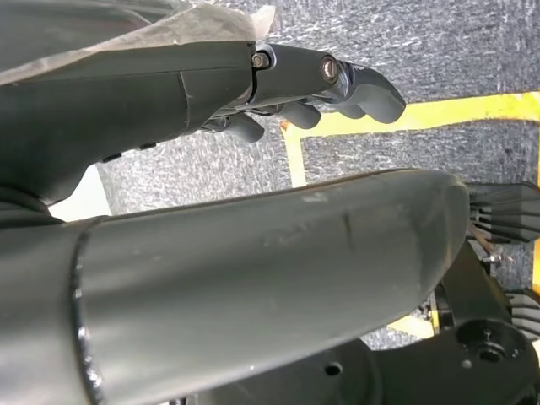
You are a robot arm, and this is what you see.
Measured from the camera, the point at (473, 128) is 0.458 metres away.
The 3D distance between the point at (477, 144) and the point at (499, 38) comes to 0.128 metres.
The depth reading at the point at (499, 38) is 0.412 metres.
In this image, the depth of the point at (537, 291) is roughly 0.464 metres.
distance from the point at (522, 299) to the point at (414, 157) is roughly 0.244 metres
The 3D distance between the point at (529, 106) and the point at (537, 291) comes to 0.247 metres.
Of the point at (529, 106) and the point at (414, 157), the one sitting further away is the point at (414, 157).
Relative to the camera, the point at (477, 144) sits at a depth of 0.460 metres.
